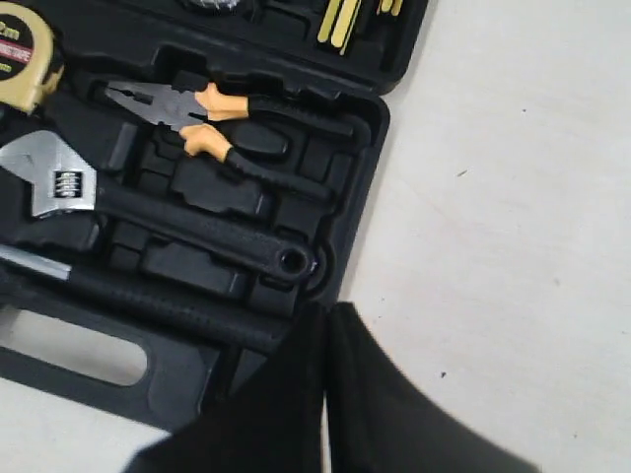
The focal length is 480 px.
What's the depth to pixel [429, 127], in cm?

31.6 cm.

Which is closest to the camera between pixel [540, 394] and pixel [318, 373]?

Pixel [318, 373].

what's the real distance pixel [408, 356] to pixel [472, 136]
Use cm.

14.5 cm.

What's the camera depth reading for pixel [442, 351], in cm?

29.6 cm.

